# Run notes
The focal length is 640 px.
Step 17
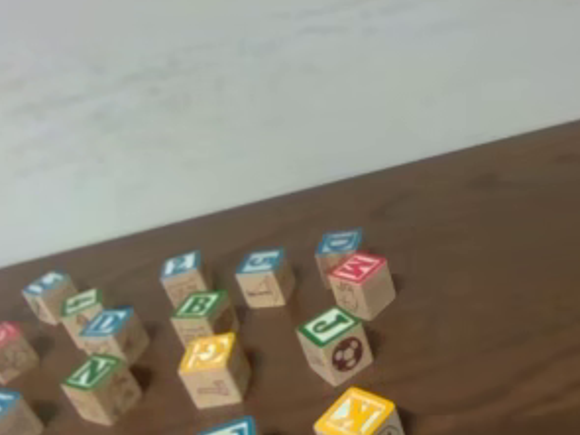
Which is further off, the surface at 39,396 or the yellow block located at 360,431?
the surface at 39,396

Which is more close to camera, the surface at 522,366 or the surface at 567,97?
the surface at 522,366

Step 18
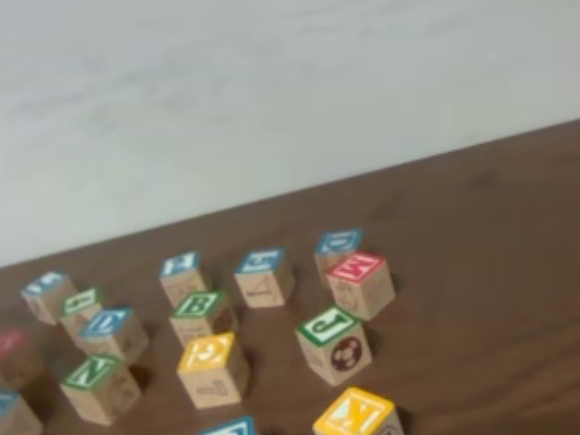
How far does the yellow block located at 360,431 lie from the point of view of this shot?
0.284 m

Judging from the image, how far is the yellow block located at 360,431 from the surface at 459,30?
0.407 m

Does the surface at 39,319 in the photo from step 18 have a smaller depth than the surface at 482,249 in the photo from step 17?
no

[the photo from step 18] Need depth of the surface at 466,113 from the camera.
0.600 m

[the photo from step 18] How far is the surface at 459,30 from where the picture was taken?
0.569 m

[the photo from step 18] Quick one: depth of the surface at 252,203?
0.639 m

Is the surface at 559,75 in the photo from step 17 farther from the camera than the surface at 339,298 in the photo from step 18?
yes

